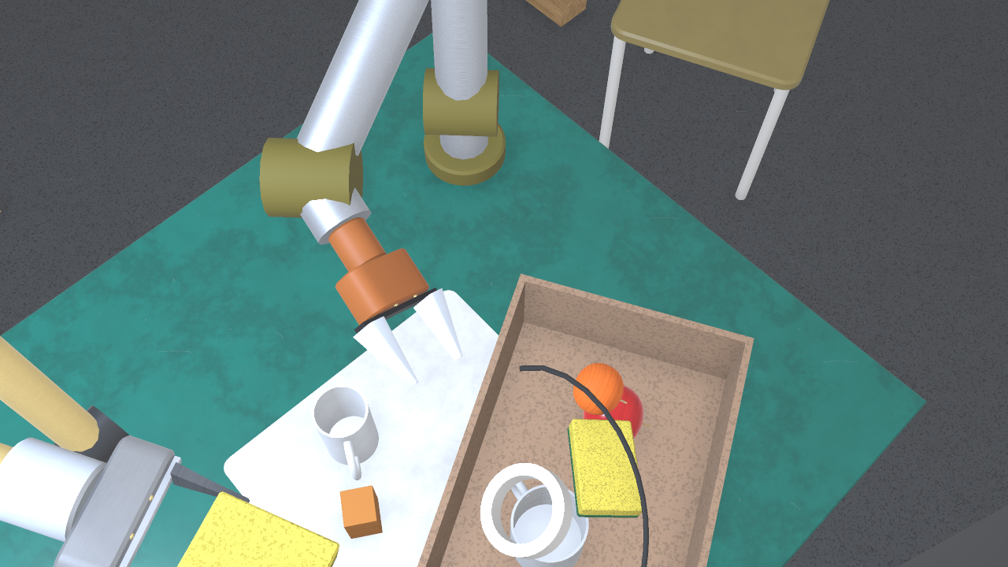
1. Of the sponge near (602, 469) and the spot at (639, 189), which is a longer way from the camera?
The spot at (639, 189).
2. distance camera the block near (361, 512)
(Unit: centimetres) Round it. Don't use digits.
One hundred ten centimetres.
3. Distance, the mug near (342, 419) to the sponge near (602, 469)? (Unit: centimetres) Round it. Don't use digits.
Thirty-six centimetres.
